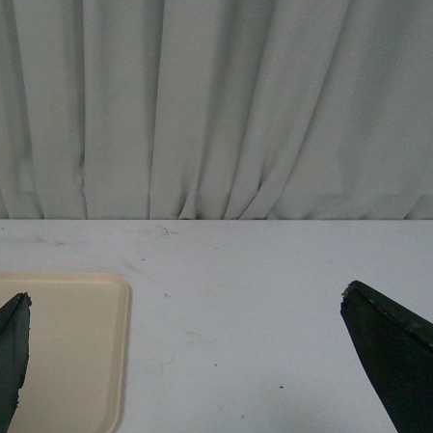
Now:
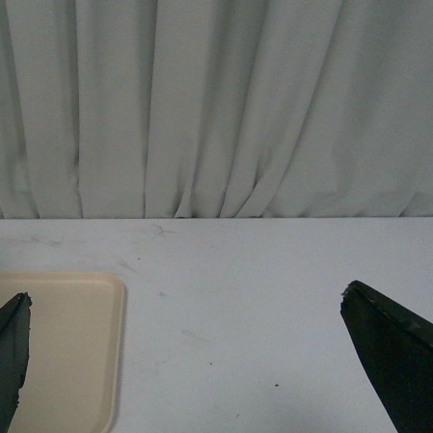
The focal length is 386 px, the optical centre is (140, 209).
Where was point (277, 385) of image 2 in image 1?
[281, 387]
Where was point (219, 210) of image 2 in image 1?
[223, 212]
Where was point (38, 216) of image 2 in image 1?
[42, 216]
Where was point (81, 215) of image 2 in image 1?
[86, 216]
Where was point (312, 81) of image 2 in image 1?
[318, 83]
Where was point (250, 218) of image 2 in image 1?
[254, 220]
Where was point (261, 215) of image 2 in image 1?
[266, 217]
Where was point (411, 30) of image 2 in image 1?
[417, 33]
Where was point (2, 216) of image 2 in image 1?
[7, 216]
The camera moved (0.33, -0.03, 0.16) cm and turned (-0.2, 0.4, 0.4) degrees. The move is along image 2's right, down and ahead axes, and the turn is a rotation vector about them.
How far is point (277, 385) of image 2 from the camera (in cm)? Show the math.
Match in image 1: (281, 387)
Lens distortion: small
With the camera's turn undone = (281, 387) rotated by (0.2, -0.4, -0.4) degrees = (279, 384)
Disparity in x = 279 - 277 = 2 px, too small to triangulate
Depth ~ 37.0 cm
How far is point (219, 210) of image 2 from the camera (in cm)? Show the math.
Match in image 1: (223, 212)
Lens distortion: small
With the camera's turn undone = (223, 212) rotated by (0.2, -0.4, -0.4) degrees = (220, 210)
Disparity in x = 220 - 219 = 1 px, too small to triangulate
Depth ~ 62.4 cm
